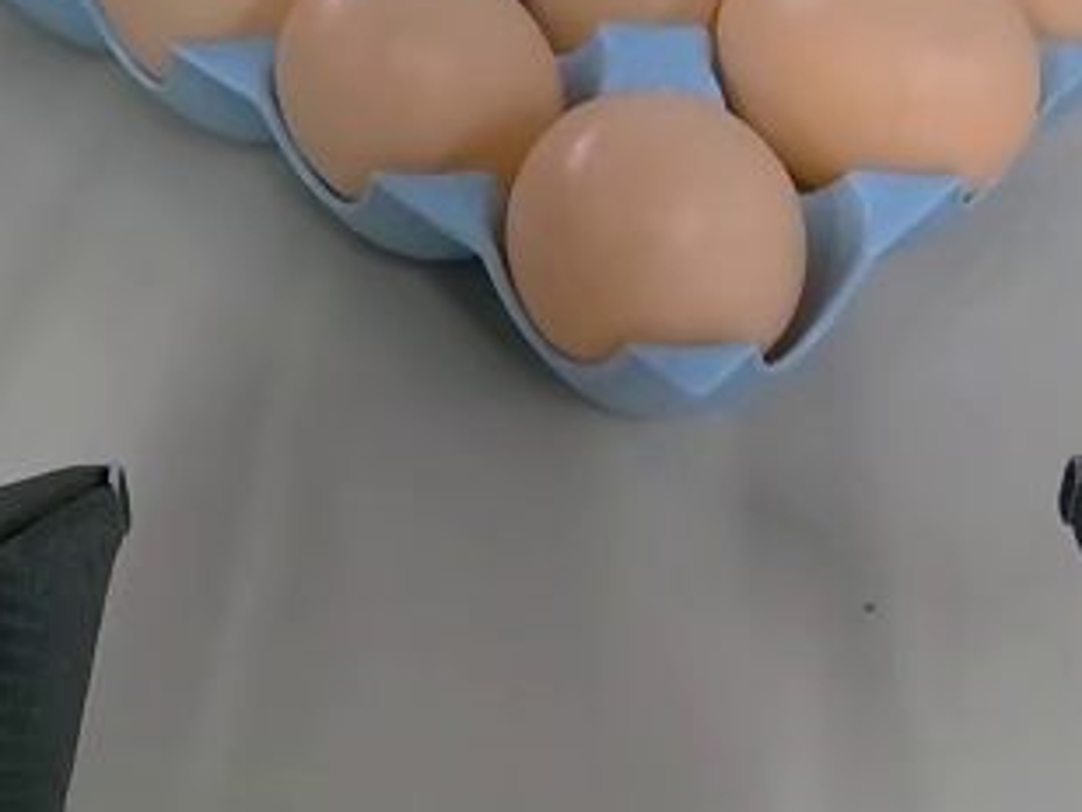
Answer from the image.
[INFO] the egg at <649, 208> measured width: 1.6 in
